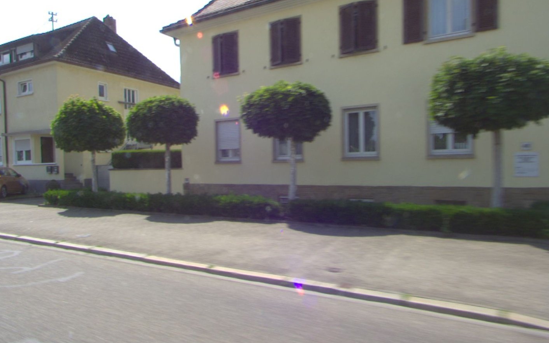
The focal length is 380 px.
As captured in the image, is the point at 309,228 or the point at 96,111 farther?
the point at 96,111

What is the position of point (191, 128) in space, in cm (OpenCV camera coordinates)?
(-270, -134, 1231)

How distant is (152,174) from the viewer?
16.2m

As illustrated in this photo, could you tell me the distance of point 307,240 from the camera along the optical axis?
24.7ft

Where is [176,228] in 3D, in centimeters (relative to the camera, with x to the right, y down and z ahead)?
(-235, 131, 903)

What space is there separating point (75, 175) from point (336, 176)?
15829 mm

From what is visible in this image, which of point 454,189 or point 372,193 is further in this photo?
point 372,193

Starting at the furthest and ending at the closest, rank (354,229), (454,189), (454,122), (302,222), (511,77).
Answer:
(454,189) > (302,222) > (354,229) > (454,122) > (511,77)

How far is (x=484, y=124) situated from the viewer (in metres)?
7.62

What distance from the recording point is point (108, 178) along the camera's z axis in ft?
65.4

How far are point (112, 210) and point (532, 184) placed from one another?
12.1 metres

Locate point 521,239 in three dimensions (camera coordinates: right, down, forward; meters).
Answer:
(4.48, 1.19, 7.16)

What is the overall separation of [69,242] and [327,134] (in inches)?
316

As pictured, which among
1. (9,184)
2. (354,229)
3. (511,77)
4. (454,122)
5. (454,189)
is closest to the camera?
(511,77)

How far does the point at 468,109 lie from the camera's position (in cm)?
750

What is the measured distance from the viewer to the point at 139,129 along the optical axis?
467 inches

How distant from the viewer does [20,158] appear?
21549 millimetres

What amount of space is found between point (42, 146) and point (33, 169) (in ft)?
4.23

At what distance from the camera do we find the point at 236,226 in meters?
9.32

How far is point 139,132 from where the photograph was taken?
38.8ft

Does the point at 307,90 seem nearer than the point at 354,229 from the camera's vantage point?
No

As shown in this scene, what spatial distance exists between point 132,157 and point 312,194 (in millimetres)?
8825

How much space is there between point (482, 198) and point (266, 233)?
6.09 m
